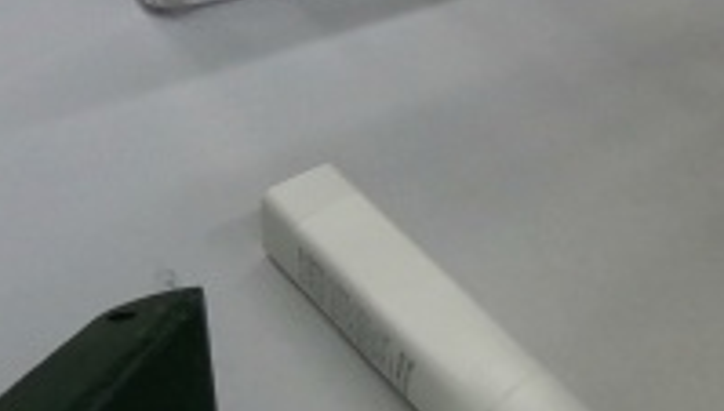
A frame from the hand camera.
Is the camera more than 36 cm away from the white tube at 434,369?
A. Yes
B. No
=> B
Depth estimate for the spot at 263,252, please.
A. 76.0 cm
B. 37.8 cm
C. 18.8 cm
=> C
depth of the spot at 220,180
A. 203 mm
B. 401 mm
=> A
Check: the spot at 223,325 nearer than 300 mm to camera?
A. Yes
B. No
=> A
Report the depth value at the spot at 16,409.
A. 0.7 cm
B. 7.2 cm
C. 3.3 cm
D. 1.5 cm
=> B
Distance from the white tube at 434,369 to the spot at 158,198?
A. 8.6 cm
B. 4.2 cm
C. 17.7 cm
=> A
